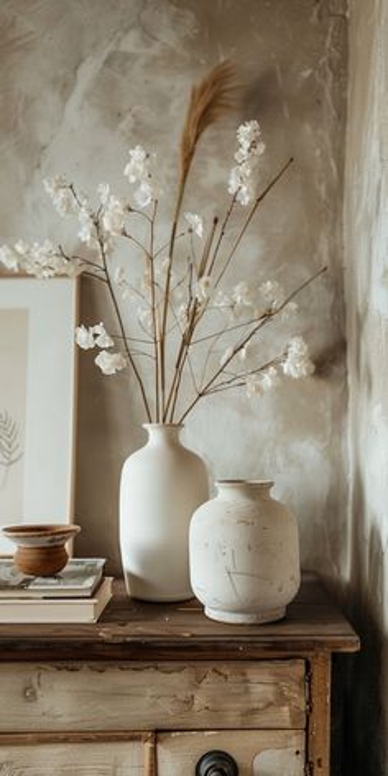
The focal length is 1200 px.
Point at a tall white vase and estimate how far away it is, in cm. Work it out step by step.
Position in the image: (160, 515)
Endpoints: (153, 600), (166, 424)
Size in the image = √((166 - 153)² + (600 - 424)²) = 176 px
True size ≈ 28.6 cm
Depth = focal length × true size / size in the image = 1200 × 28.6 / 176 = 195.0 cm
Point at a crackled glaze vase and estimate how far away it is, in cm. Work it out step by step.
Position in the image: (244, 554)
Endpoints: (240, 480), (249, 622)
Size in the image = √((249 - 240)² + (622 - 480)²) = 142 px
True size ≈ 21.1 cm
Depth = focal length × true size / size in the image = 1200 × 21.1 / 142 = 178.3 cm
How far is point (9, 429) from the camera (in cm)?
218.0
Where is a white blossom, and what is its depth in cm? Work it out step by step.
Position in the image: (245, 163)
Endpoints: (240, 203), (252, 120)
Size in the image = √((252 - 240)² + (203 - 120)²) = 84 px
True size ≈ 14.1 cm
Depth = focal length × true size / size in the image = 1200 × 14.1 / 84 = 201.4 cm
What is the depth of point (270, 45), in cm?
223.8
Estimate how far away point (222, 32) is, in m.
2.24
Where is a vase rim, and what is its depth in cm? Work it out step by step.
Position in the image: (247, 482)
Endpoints: (216, 482), (273, 484)
Size in the image = √((273 - 216)² + (484 - 482)²) = 57 px
True size ≈ 8.8 cm
Depth = focal length × true size / size in the image = 1200 × 8.8 / 57 = 185.3 cm
